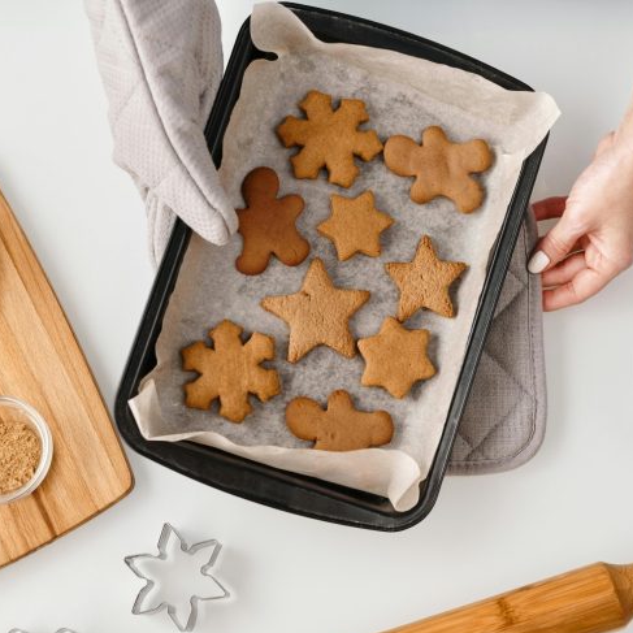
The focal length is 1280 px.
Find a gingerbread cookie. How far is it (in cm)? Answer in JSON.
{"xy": [317, 313], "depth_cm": 102.1}
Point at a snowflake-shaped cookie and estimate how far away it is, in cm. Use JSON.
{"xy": [329, 138], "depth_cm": 104.6}
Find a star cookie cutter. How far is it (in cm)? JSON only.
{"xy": [164, 556], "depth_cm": 101.2}
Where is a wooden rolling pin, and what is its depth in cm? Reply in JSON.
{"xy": [495, 628], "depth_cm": 94.2}
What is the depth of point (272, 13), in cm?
100.2
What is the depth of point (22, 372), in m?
1.015
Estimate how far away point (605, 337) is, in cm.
106.2
